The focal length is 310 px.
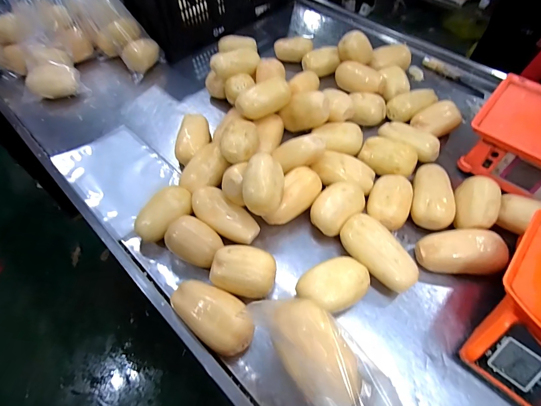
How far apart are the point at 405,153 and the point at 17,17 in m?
1.09

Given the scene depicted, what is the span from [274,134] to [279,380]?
509 mm

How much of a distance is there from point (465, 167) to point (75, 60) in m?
1.10

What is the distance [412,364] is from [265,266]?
0.970ft

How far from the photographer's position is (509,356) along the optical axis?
48.9cm

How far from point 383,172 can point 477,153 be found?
20.6 cm

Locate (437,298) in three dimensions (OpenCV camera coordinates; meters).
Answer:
(0.310, 0.177, 0.587)

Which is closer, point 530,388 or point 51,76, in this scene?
point 530,388

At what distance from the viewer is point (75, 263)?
148.9 cm

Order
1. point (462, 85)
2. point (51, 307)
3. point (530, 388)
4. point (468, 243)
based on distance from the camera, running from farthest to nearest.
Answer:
point (51, 307)
point (462, 85)
point (468, 243)
point (530, 388)

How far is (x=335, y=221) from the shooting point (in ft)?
2.01

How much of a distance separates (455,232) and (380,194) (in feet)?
0.51

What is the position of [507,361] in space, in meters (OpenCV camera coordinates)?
(0.366, 0.245, 0.489)

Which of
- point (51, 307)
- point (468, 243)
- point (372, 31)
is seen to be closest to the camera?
point (468, 243)

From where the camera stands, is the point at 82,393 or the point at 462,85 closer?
the point at 462,85

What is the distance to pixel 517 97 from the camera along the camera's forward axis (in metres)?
0.70

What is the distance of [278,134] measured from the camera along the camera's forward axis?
75.5 cm

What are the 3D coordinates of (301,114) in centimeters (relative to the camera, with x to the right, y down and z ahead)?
(7.2, -20.5, 72.9)

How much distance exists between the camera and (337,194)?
0.62 meters

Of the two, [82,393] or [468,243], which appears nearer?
[468,243]

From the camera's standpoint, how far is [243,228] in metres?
0.62

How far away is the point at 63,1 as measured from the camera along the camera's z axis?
882 mm

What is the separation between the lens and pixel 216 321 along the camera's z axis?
510 mm
